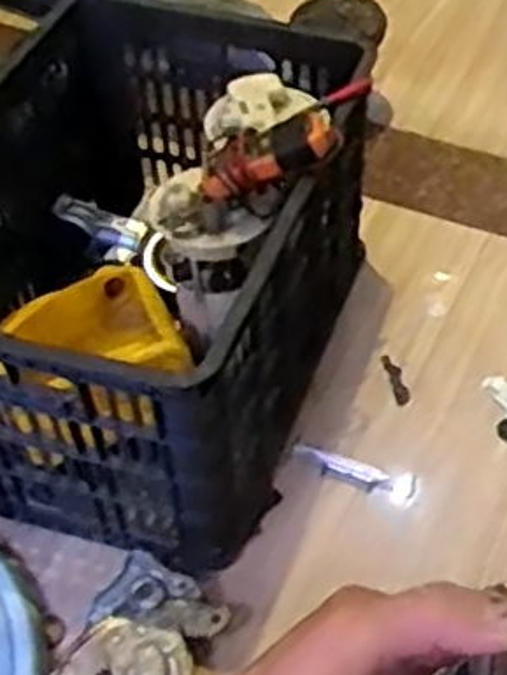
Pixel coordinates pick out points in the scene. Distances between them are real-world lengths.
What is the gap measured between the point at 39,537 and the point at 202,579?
0.15m

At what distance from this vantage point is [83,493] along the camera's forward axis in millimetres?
980

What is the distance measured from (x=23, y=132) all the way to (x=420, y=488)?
57.3 centimetres

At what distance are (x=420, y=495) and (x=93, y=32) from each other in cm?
58.7

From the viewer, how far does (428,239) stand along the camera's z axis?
50.54 inches

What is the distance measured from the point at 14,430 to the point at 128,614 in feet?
0.60

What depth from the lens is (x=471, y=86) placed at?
149.3 centimetres

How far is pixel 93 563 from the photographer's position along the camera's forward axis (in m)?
0.99

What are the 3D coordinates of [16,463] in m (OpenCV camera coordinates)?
(-0.206, 0.111, 0.975)

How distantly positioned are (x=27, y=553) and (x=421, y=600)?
719mm

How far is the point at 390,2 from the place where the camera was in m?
1.63

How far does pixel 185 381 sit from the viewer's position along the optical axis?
804mm

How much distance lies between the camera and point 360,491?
104.2 centimetres

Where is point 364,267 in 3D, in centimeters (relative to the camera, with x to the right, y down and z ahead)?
(13.0, -8.2, 124.8)

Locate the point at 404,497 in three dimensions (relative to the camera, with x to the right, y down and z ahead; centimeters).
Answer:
(14.8, 15.6, 104.0)

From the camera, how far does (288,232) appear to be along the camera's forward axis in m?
0.91

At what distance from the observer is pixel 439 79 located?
1.50 meters
